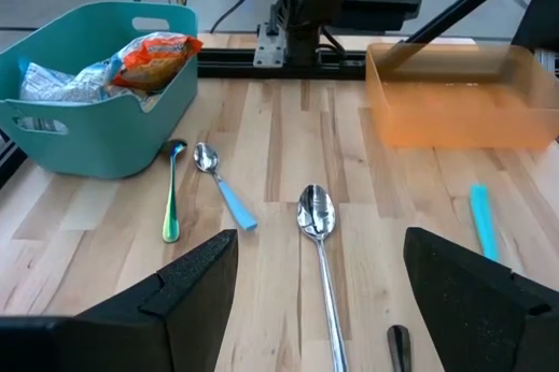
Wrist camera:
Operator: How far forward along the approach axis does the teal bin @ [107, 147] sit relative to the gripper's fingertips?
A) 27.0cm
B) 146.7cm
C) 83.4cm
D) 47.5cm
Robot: A
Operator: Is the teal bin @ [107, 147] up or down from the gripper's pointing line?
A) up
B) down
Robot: B
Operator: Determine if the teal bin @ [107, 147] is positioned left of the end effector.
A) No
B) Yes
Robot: B
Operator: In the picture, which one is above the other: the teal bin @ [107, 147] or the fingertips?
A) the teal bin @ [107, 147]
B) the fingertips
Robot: A
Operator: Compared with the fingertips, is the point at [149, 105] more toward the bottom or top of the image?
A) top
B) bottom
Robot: A
